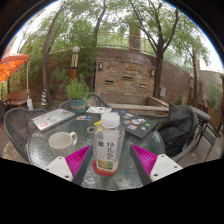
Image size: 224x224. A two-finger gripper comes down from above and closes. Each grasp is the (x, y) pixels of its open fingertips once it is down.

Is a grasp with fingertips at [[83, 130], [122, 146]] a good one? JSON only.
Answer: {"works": false, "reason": "misses"}

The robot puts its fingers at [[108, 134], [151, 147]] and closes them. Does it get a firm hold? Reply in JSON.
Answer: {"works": false, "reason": "finger_hits_object"}

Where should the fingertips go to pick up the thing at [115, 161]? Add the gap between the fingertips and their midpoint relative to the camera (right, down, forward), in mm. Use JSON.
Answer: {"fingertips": [[92, 122], [128, 136]], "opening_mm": 89, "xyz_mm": [-8, 36, 176]}

